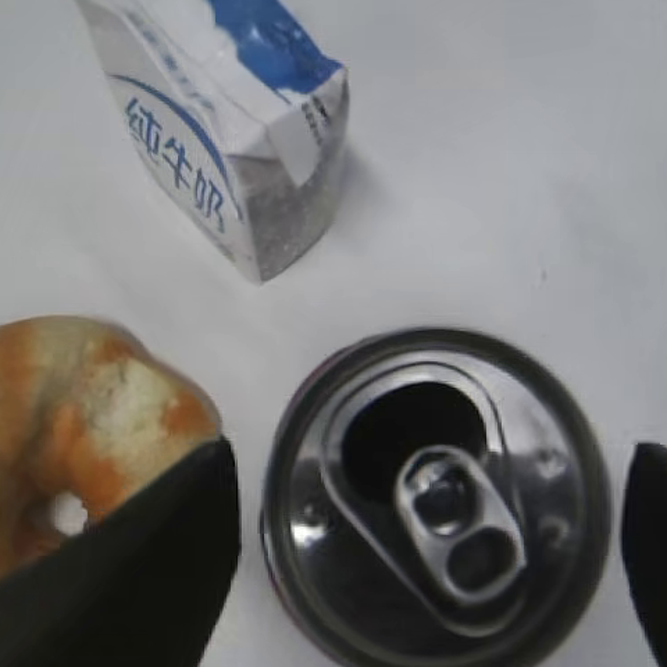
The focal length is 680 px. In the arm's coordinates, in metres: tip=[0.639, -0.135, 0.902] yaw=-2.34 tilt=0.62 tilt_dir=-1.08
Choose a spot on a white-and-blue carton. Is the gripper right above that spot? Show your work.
White-and-blue carton: at (228, 132)
Spot straight below the gripper: (348, 483)
Error right in the picture ~ -0.044 m
Error up in the picture ~ 0.090 m
Picture right, in the arm's axes = (cos(yaw), sin(yaw)) = (cos(-2.34), sin(-2.34)) = (-0.696, -0.718)
Picture up, in the arm's axes = (-sin(yaw), cos(yaw)) = (0.718, -0.696)
Move = error right * picture right + error up * picture up = -0.044 * (-0.696, -0.718) + 0.090 * (0.718, -0.696) = (0.095, -0.031) m
Goal = tip + move = (0.639, -0.135) + (0.095, -0.031) = (0.734, -0.166) m
Length of the move = sqrt(0.095**2 + (-0.031)**2) = 0.100 m
Lined up (within 0.02 m)? 0.100 >= 0.02, so no
